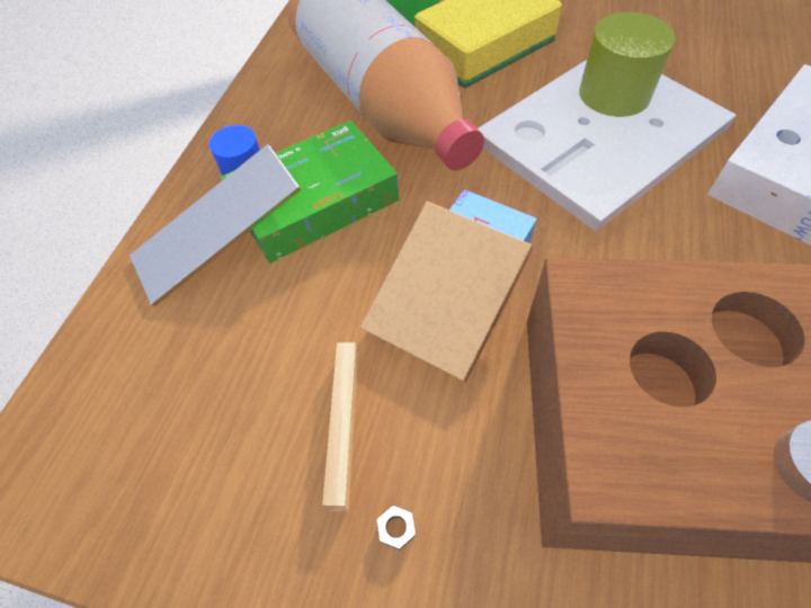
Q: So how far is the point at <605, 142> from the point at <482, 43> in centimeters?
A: 12 cm
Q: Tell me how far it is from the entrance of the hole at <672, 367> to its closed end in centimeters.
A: 2 cm
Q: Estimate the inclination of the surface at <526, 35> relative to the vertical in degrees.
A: 0 degrees
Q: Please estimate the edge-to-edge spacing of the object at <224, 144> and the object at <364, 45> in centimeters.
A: 7 cm
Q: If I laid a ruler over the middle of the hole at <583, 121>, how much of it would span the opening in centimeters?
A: 1 cm
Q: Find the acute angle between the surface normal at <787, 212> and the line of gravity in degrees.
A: 90 degrees
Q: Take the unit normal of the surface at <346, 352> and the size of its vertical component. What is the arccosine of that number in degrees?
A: 0 degrees
